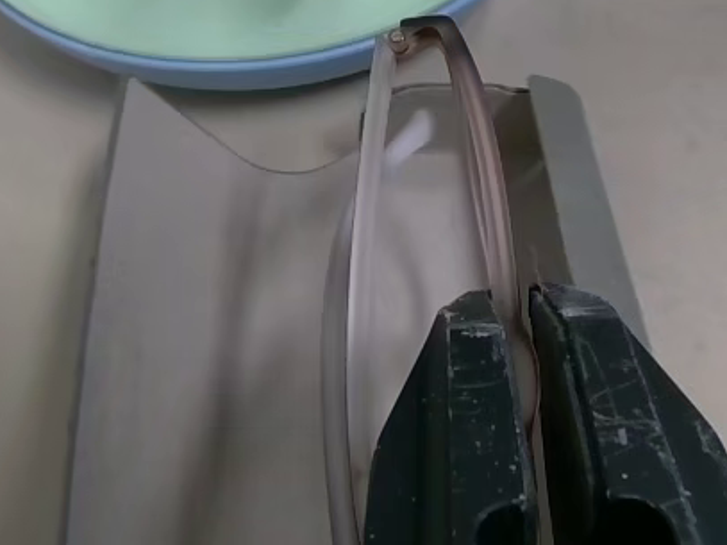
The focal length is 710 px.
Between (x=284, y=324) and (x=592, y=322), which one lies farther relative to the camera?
(x=284, y=324)

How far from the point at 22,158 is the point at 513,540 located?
170mm

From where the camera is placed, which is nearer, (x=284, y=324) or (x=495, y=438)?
(x=495, y=438)

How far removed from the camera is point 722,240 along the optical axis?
0.17 metres

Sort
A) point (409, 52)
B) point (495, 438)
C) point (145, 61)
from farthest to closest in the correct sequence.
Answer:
point (145, 61) → point (409, 52) → point (495, 438)

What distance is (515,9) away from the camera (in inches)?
8.27

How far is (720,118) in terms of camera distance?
0.19 metres

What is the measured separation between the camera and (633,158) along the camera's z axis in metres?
0.18

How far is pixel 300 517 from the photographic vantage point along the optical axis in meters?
0.14

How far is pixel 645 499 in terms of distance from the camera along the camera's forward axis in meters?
0.06

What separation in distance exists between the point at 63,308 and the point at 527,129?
0.11m

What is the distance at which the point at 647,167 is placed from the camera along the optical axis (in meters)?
0.18

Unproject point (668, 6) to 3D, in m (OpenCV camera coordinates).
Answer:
(0.096, -0.084, 0.209)

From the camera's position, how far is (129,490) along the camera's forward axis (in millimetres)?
130

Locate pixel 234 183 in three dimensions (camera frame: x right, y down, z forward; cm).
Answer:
(-3.2, -2.3, 18.1)

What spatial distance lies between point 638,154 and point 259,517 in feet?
0.43

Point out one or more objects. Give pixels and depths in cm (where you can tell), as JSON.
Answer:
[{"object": "blue plate", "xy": [233, 74], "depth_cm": 18.1}, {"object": "glasses", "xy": [484, 176]}]

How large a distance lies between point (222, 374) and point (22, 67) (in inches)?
4.49
